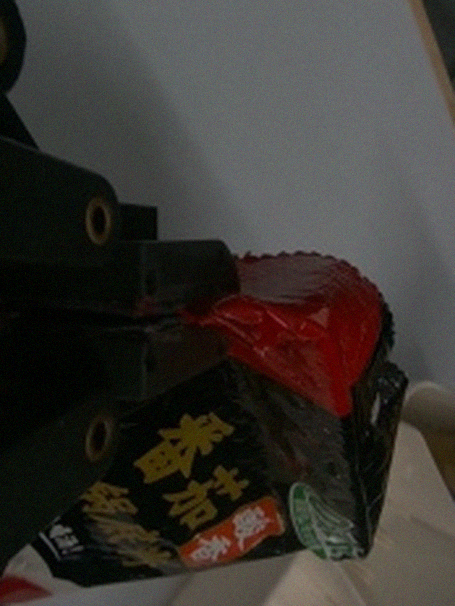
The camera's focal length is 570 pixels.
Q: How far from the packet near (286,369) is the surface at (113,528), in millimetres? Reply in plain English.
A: Just about 78 mm.
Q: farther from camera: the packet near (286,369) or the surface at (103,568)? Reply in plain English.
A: Probably the surface at (103,568).
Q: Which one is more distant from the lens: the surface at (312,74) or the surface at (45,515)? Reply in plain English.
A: The surface at (312,74), I'd say.
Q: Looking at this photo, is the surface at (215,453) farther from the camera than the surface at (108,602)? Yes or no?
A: no
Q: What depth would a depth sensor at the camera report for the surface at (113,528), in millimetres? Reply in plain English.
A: Estimated at 159 mm.
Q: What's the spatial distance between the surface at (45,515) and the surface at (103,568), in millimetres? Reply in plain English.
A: Close to 121 mm.
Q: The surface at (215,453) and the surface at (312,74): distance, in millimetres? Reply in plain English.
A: Roughly 216 mm in a straight line.
